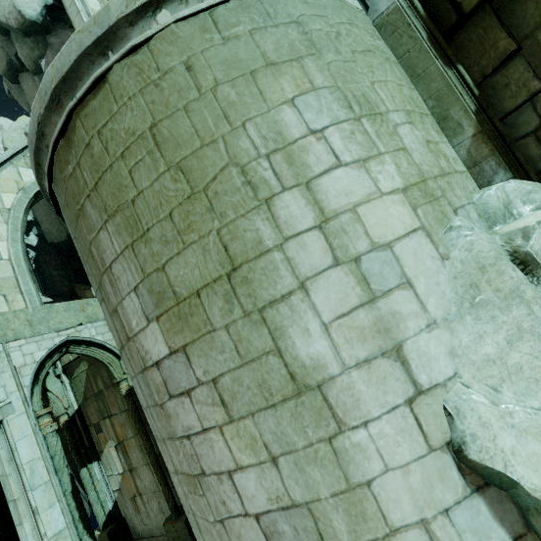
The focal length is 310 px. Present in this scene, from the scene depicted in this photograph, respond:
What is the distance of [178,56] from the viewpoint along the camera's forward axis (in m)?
2.92

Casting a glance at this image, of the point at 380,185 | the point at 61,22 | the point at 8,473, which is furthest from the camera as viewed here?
the point at 61,22

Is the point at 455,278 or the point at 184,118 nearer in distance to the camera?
the point at 455,278

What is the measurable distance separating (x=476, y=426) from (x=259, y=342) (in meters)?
1.70

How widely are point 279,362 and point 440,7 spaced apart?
4.99 meters

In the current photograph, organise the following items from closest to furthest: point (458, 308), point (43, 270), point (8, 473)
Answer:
point (458, 308)
point (8, 473)
point (43, 270)

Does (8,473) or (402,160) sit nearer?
(402,160)

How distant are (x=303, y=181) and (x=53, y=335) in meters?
8.48

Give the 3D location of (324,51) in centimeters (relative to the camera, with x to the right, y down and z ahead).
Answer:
(52, -210, 306)

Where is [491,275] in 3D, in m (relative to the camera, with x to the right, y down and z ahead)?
(1.82, 0.05, 2.58)

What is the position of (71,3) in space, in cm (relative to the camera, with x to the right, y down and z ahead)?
(-580, -774, 929)

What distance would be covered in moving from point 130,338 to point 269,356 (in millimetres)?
1679

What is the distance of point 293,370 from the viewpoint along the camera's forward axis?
248cm

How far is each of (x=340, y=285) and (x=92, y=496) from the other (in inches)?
514

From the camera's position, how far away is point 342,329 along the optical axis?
245cm

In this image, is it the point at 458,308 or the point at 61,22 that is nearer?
the point at 458,308

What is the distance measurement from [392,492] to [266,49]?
3.83 metres

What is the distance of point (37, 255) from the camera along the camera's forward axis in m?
28.6

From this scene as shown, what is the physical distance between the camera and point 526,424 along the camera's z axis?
86.0 inches

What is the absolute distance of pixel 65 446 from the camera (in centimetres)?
1830

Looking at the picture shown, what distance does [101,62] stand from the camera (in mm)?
3102

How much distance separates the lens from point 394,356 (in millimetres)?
2417

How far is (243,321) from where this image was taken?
2.59 metres
